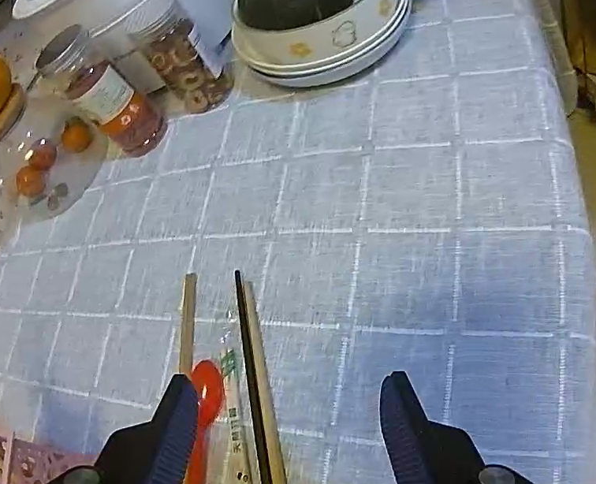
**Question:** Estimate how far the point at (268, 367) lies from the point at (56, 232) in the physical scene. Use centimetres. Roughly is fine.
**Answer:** 31

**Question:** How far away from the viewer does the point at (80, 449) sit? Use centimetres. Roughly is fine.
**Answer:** 35

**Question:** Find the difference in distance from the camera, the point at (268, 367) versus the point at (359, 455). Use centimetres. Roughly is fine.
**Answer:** 5

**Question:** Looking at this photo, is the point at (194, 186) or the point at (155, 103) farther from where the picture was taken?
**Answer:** point at (155, 103)

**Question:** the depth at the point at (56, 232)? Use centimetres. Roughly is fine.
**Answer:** 49

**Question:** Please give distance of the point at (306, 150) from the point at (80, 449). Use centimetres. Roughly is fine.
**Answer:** 31

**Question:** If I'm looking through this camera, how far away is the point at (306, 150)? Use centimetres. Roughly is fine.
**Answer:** 40

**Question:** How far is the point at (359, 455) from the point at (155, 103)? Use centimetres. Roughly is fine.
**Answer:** 42

